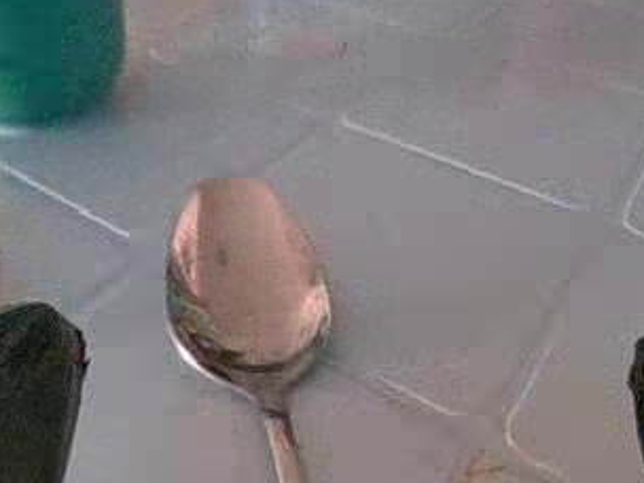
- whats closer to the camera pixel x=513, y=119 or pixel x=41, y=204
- Pixel x=41, y=204
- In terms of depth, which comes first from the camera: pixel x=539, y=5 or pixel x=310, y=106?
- Pixel x=310, y=106
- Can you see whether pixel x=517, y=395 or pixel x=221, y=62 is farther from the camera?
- Pixel x=221, y=62
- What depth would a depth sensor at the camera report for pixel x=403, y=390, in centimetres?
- 19.6 cm
